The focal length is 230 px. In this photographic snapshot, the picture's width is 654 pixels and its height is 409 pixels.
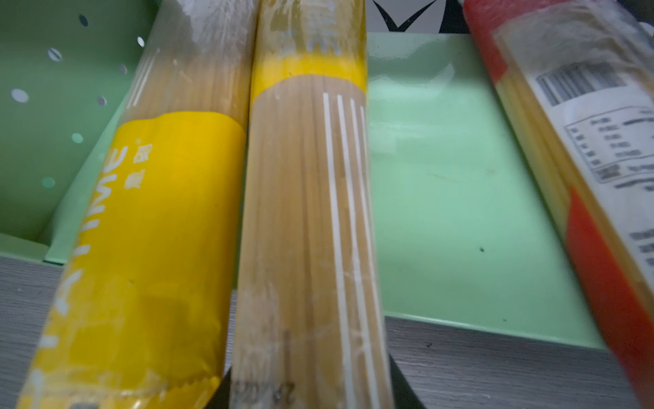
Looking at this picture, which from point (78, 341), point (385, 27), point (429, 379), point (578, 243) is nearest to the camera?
point (78, 341)

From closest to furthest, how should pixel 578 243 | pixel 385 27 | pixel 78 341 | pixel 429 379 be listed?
pixel 78 341 < pixel 578 243 < pixel 429 379 < pixel 385 27

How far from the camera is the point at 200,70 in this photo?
118 mm

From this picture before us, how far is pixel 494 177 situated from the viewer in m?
0.13

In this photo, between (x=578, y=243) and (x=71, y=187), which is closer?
(x=578, y=243)

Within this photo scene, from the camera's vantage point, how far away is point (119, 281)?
79 millimetres

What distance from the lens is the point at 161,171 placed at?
0.319 feet

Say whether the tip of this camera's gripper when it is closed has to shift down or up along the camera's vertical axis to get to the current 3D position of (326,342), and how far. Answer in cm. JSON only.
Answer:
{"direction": "up", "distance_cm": 2.0}

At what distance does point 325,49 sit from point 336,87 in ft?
0.07

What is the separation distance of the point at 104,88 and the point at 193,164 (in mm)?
119

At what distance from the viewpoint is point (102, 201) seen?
95 millimetres

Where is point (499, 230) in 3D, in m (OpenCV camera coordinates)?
(0.093, 0.011, 0.114)

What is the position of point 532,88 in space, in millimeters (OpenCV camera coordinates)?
(118, -59, 123)

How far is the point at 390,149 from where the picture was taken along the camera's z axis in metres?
0.14

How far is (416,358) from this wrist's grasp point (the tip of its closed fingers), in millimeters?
158

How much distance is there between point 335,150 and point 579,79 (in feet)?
0.43

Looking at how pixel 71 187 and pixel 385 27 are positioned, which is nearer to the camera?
pixel 71 187

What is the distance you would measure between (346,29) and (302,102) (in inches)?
2.06

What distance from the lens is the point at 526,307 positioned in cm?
10.0

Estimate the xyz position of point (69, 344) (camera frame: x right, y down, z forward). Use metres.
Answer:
(-0.077, 0.041, 0.072)

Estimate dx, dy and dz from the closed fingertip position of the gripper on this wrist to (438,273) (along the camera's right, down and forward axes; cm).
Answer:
(6.0, -2.1, 1.3)

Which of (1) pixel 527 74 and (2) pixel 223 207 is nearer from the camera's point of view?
(2) pixel 223 207

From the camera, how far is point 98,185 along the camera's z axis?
0.10 m

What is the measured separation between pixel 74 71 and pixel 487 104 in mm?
255

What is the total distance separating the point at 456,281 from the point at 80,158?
0.736 feet

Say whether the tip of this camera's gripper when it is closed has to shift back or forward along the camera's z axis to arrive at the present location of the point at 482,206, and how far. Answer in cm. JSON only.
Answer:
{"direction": "forward", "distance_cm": 2.5}

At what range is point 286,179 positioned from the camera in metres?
0.08
